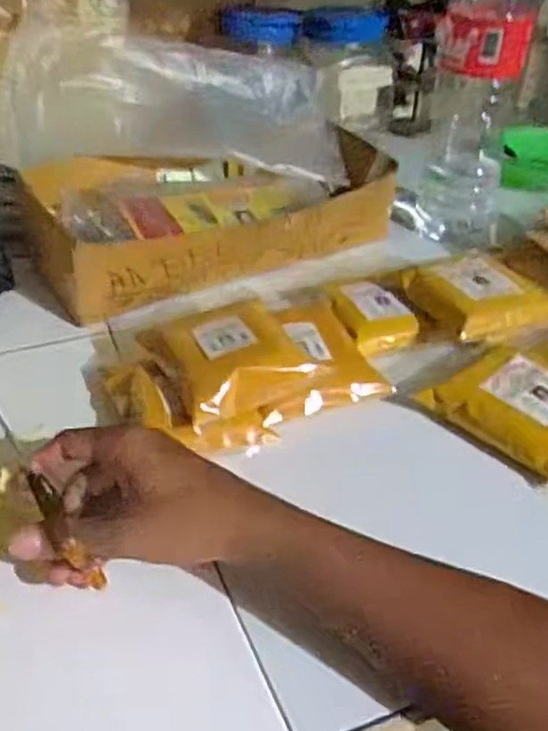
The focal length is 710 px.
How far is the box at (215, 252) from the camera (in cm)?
74.9
